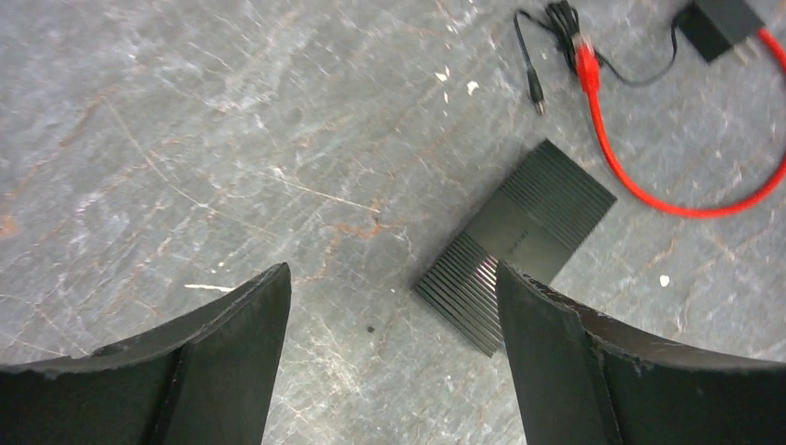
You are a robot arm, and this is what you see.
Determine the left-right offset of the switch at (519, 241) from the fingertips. Best guess: 8.2 cm to the right.
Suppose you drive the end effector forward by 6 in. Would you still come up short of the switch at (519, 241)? no
